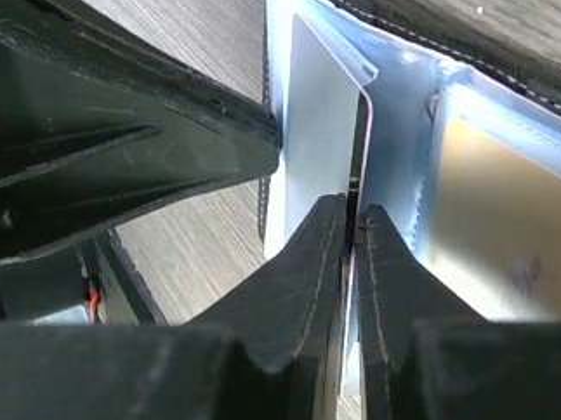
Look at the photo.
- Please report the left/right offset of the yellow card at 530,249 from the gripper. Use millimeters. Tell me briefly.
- Approximately 33 millimeters to the right.
